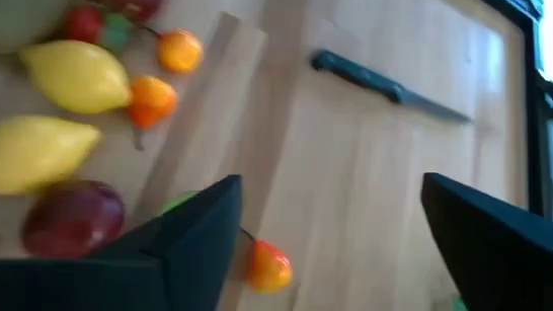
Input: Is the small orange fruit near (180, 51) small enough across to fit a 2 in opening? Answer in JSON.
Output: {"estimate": true}
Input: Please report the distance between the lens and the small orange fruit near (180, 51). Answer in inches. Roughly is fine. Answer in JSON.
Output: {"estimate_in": 9}
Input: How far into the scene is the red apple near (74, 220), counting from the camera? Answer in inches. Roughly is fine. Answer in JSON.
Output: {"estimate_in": 7}
